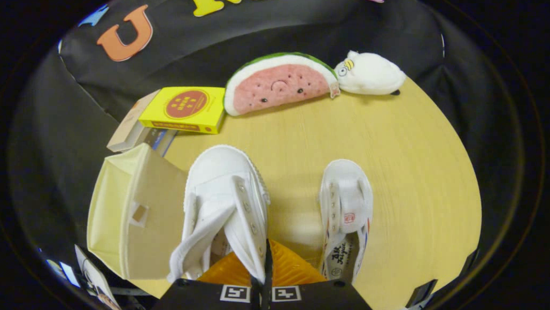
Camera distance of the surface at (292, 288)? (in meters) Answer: Around 0.058 m.
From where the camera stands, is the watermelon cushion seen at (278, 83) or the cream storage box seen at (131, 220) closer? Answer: The cream storage box.
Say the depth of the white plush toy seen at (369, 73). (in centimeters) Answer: Around 33.0 cm.
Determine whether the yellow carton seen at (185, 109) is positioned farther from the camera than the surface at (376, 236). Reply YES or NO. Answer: YES.
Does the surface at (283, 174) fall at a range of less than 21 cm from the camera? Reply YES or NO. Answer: NO.
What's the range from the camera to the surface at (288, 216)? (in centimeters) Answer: Around 28.1 cm.
